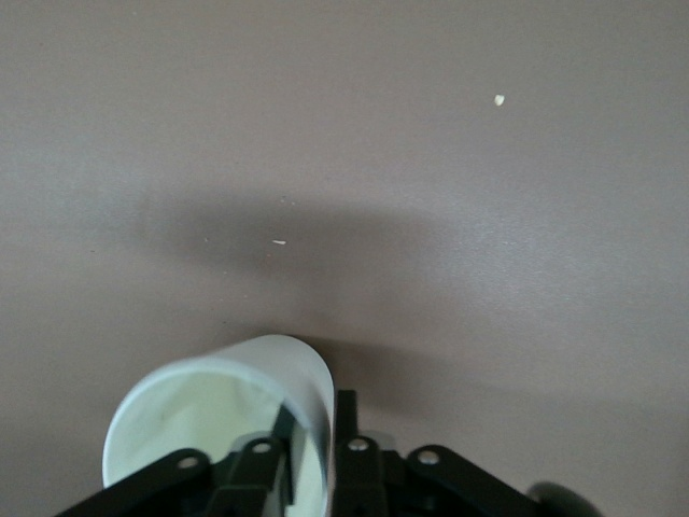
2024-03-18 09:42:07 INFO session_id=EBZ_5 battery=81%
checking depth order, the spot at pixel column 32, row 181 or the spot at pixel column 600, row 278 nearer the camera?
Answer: The spot at pixel column 600, row 278.
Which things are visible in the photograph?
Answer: A white cup, black gripper fingers, a greyish surface and small white specks
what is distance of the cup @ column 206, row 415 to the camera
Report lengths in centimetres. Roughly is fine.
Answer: 18 centimeters.
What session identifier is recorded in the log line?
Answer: EBZ_5
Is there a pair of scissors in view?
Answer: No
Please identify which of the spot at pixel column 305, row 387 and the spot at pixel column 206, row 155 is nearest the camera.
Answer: The spot at pixel column 305, row 387.
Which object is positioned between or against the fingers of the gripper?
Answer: The white cup
